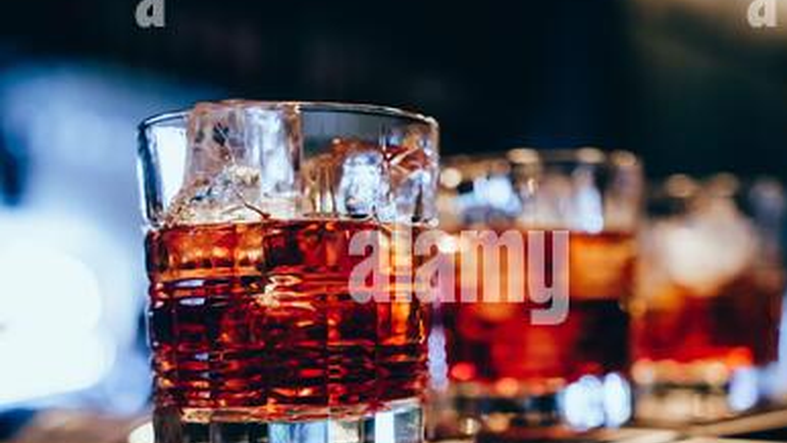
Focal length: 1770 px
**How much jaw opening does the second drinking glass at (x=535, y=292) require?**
6.7 centimetres.

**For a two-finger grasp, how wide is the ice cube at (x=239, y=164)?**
3.9 centimetres.

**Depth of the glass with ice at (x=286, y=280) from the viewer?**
48.5 centimetres.

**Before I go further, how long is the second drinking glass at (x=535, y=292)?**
10.5 centimetres.

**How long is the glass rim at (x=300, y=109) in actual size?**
8.4 centimetres.

